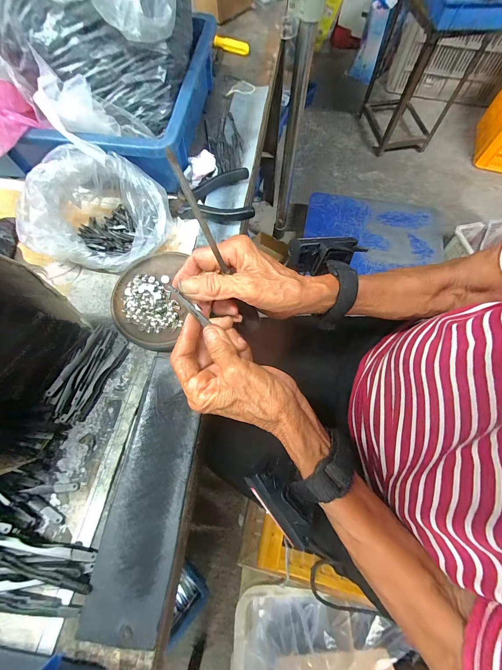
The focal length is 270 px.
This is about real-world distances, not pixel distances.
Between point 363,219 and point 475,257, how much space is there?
0.85 meters

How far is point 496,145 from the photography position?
46.36 inches

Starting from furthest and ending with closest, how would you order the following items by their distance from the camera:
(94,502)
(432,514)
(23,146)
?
(23,146), (94,502), (432,514)

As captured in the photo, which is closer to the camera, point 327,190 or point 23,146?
point 23,146

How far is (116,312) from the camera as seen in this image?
0.952ft

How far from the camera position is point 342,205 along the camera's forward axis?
1.02m

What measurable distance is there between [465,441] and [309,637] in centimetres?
59.9

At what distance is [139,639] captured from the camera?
0.20 metres

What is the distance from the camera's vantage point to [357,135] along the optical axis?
4.431 feet

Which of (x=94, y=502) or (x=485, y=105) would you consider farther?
(x=485, y=105)

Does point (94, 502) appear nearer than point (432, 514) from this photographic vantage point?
No

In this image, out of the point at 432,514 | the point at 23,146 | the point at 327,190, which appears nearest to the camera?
the point at 432,514

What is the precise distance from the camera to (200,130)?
40.8cm

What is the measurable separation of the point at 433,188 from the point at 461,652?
1.54 meters

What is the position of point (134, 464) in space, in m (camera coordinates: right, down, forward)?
(-0.101, 0.113, 0.236)

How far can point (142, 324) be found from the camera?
28.9 centimetres

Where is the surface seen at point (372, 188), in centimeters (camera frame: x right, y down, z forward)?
(55.5, -66.7, 123.6)

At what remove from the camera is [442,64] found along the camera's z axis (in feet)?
4.35

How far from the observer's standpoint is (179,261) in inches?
12.40

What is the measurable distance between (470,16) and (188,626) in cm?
184.7

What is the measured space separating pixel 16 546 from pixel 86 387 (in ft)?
0.41

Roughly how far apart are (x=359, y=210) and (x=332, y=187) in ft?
1.06

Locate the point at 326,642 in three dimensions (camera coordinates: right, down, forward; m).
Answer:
(0.147, 0.595, 0.526)
